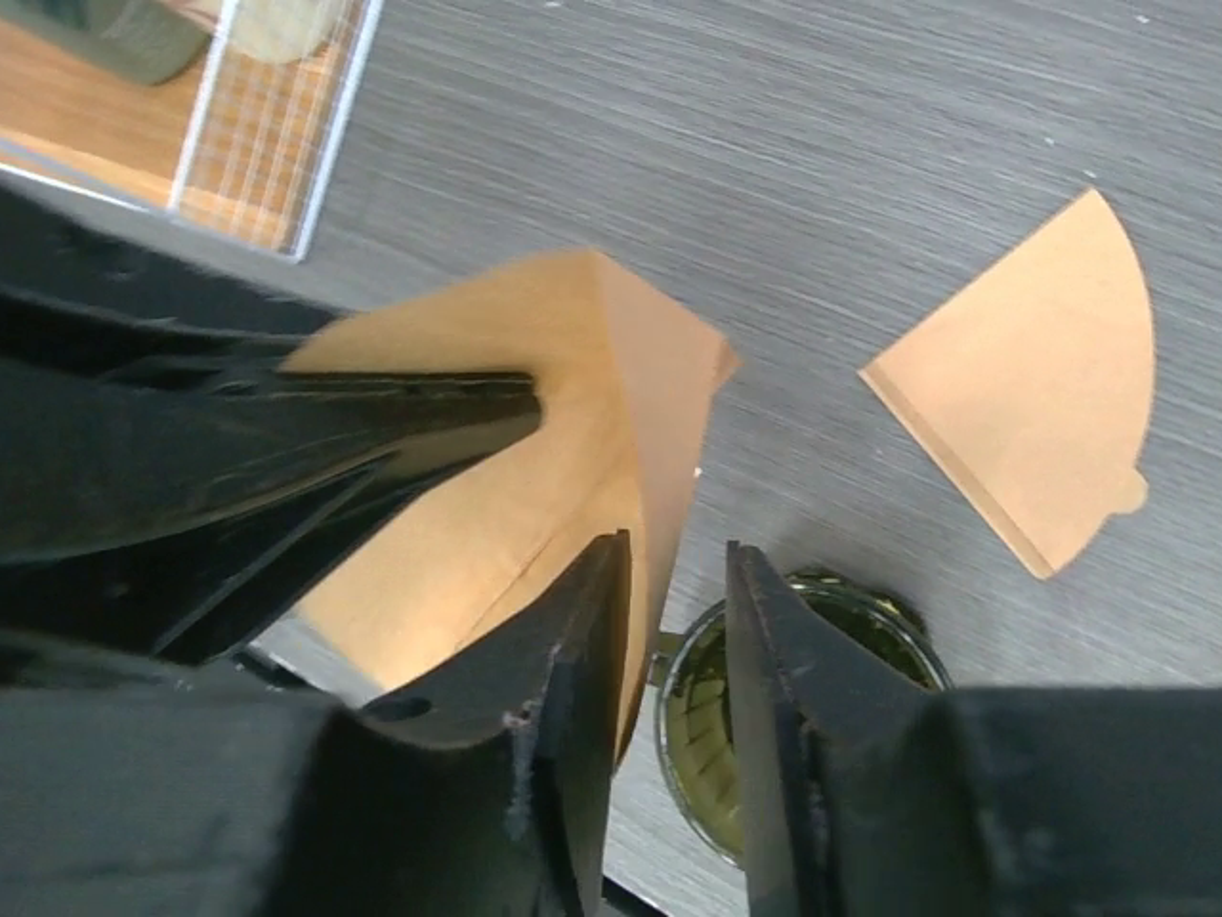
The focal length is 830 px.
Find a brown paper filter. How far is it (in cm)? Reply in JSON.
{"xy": [1018, 381], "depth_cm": 34.1}
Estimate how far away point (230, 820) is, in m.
0.03
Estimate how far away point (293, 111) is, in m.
0.43
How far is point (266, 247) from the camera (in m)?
0.44
